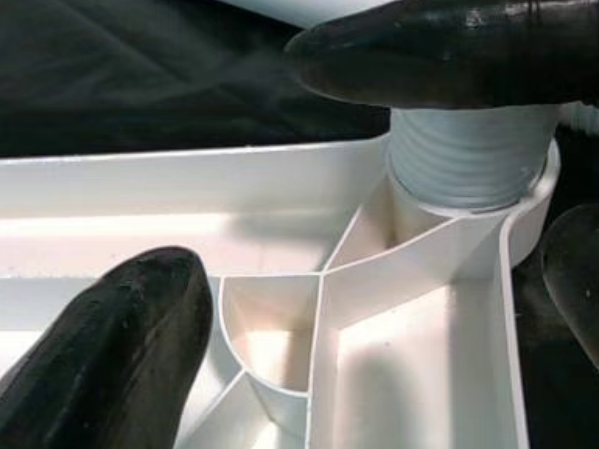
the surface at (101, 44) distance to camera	28 cm
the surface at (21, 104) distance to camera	26 cm
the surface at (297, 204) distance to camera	22 cm
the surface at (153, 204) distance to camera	23 cm
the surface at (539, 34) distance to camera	13 cm
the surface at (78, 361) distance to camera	7 cm
